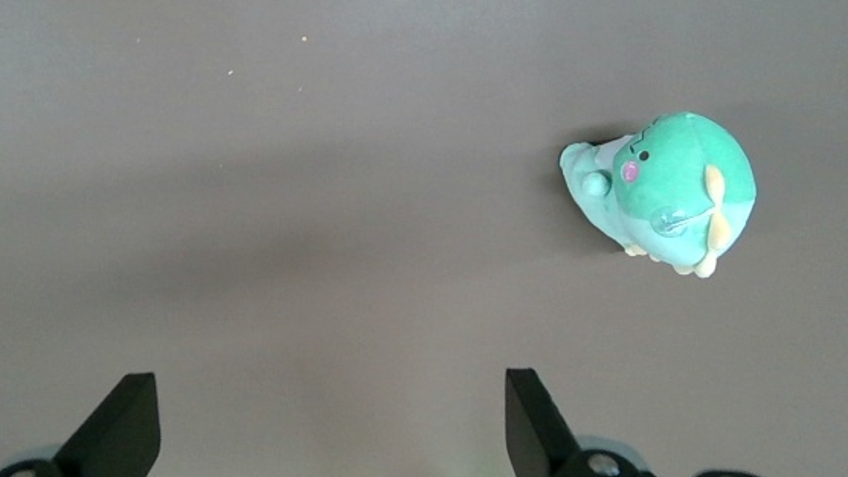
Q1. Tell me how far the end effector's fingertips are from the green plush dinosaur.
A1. About 0.375 metres

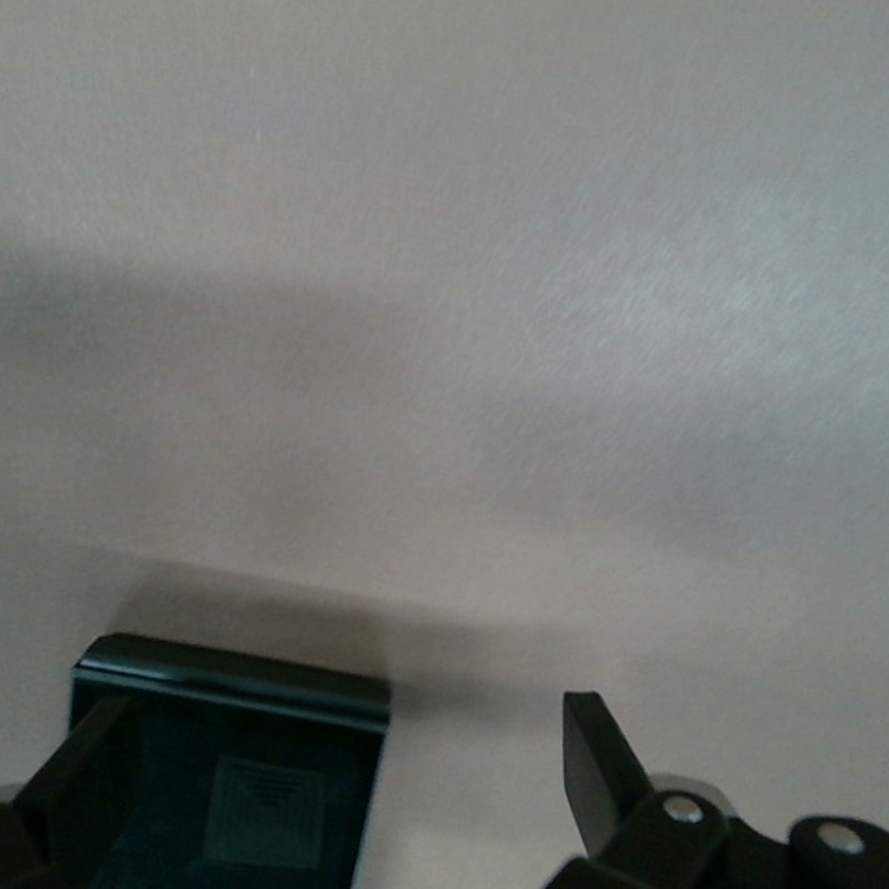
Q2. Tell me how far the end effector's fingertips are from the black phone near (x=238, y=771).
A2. About 0.029 metres

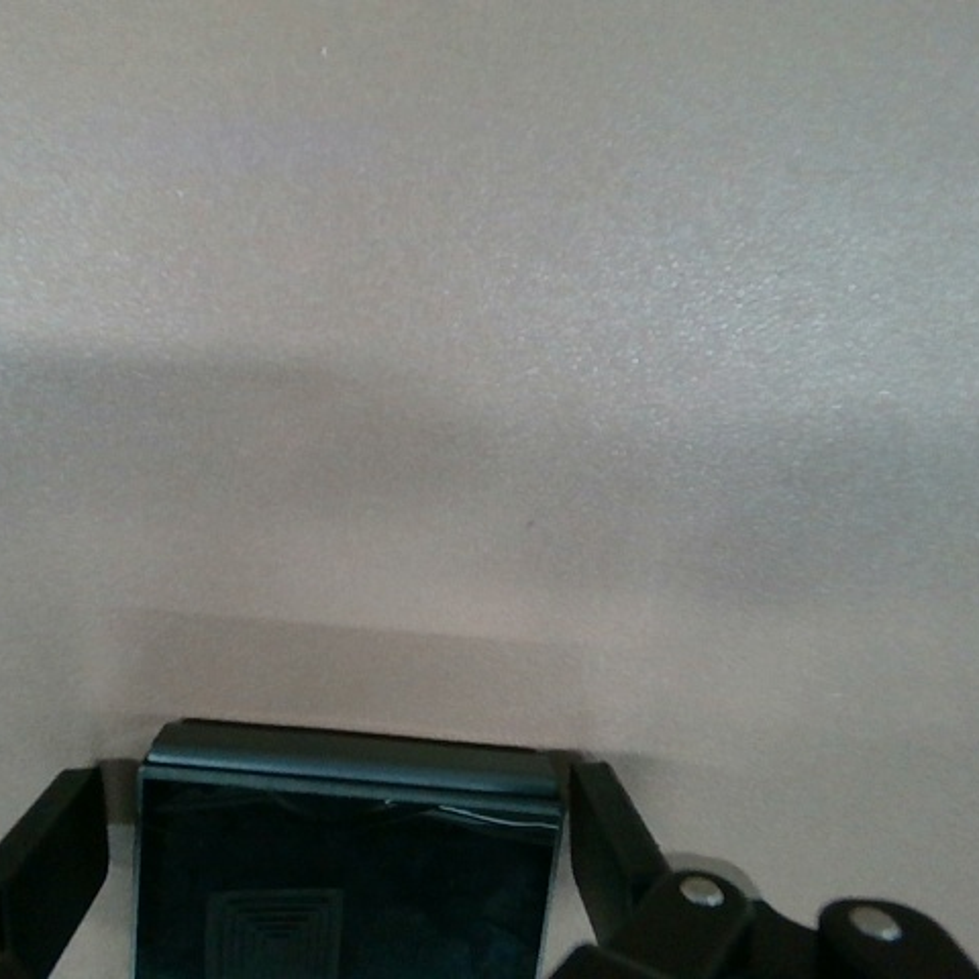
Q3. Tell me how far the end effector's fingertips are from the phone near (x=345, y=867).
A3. About 0.032 metres

